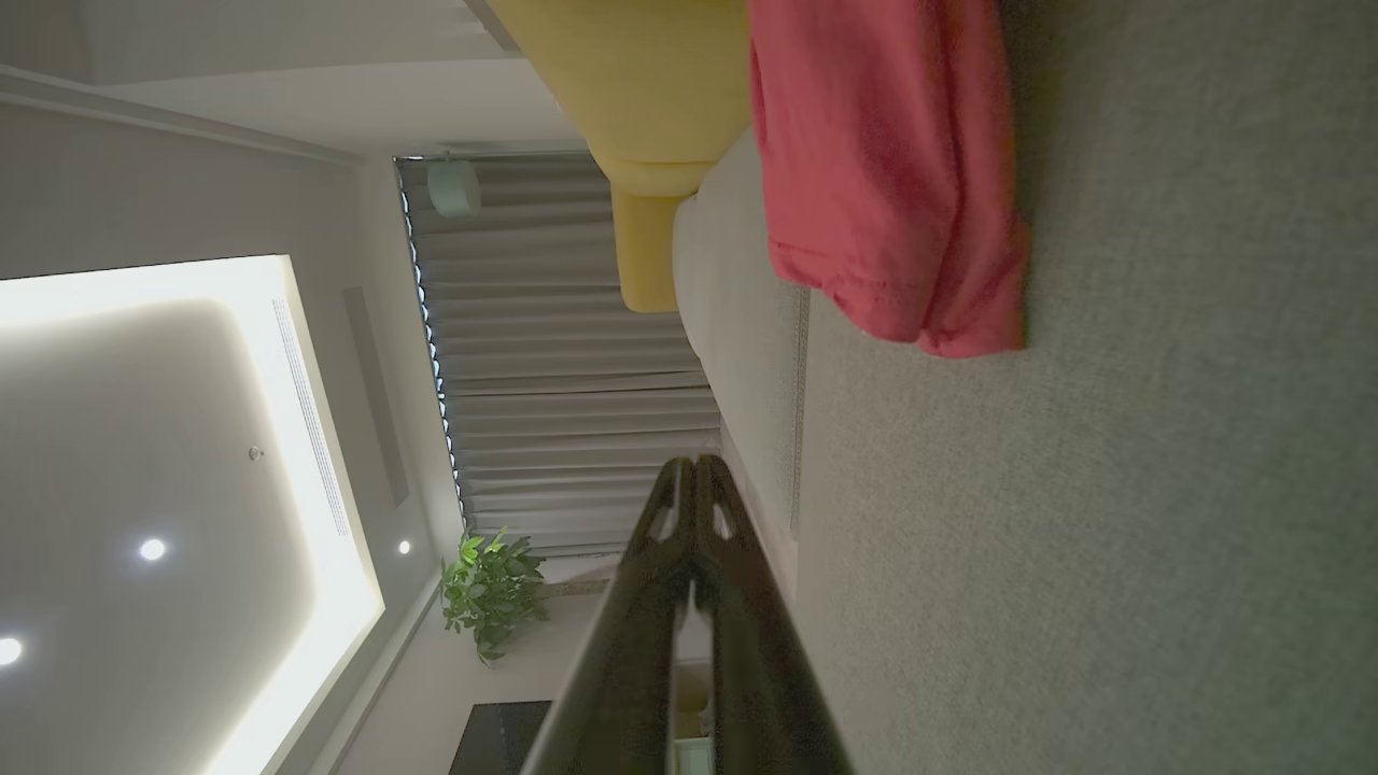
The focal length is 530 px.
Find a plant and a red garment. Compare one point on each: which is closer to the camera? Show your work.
Plant: at (490, 579), depth ~ 342.2 cm
Red garment: at (877, 71), depth ~ 14.9 cm
Compare the depths: 14.9 < 342.2
Answer: red garment
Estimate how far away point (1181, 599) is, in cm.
11.2
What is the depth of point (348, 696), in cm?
300.7
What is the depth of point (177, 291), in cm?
219.6
